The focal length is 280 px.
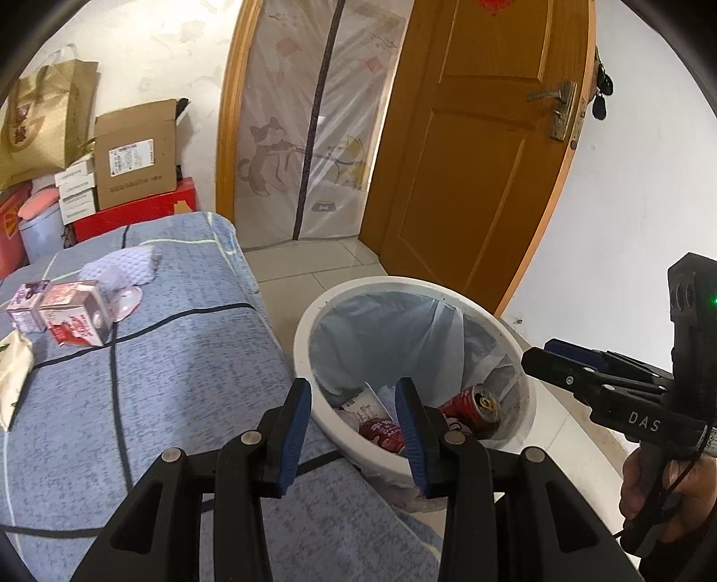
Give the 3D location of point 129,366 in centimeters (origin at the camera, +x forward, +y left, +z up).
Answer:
(16.5, 18.3, -4.4)

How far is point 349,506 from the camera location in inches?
5.28

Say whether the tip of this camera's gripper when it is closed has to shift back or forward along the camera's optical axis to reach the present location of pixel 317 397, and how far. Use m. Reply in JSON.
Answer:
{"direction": "forward", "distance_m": 0.058}

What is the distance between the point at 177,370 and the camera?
175 mm

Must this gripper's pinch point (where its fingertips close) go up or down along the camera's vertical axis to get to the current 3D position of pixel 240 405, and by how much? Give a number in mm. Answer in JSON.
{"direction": "down", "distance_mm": 29}

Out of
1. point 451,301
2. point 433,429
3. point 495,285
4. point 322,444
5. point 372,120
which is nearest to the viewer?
point 433,429

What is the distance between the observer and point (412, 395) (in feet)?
0.334

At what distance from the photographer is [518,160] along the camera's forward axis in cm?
55.7

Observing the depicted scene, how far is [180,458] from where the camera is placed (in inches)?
2.40

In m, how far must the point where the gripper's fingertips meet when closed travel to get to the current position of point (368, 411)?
0.202

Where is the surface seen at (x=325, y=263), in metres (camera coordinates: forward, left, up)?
(1.364, 0.151, 0.244)

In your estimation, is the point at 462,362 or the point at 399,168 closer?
the point at 462,362

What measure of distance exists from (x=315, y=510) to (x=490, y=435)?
0.191 meters

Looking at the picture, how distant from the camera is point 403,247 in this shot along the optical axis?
1.216m

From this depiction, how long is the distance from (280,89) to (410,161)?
2.180 ft

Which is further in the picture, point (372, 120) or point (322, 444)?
point (372, 120)

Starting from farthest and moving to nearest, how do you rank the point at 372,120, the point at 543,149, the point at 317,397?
the point at 372,120, the point at 543,149, the point at 317,397

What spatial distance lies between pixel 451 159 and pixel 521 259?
473 millimetres

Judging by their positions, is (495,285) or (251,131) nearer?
(495,285)

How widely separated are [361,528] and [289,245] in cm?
144.1

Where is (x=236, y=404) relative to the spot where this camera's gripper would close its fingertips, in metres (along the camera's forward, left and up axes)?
(0.038, 0.081, -0.028)

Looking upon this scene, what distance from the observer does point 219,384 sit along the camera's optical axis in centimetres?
17.7

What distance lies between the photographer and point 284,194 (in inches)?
48.51

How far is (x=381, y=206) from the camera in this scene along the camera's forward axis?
4.454 ft

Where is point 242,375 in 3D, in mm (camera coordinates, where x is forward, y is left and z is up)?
(188, 84, -47)

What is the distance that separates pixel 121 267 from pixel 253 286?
170 mm

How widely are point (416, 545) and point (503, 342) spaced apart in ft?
0.787
